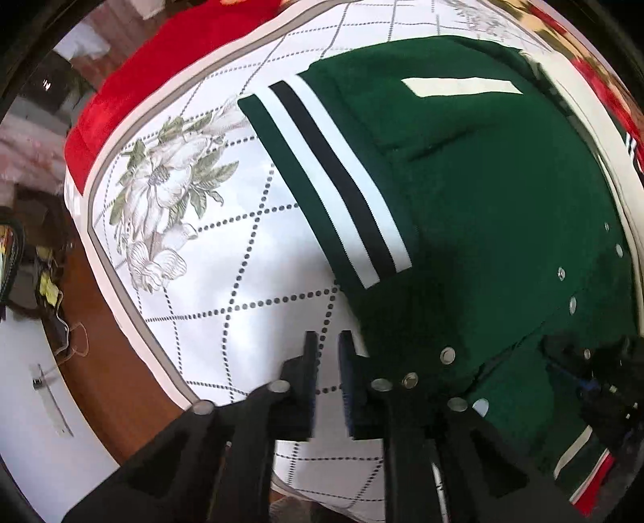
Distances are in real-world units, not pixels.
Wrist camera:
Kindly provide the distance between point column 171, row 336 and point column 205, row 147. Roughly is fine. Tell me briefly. ~128 millimeters
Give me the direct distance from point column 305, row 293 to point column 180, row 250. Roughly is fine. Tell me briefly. About 82 millimeters, straight-line.
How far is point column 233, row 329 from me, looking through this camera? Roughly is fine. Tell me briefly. About 131 millimeters from the camera.
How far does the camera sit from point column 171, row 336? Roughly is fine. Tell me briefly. 143 millimeters from the camera.
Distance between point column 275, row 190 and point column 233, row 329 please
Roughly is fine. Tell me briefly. About 80 millimeters apart.
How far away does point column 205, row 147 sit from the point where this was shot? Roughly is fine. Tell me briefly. It's roughly 129 millimeters from the lens.
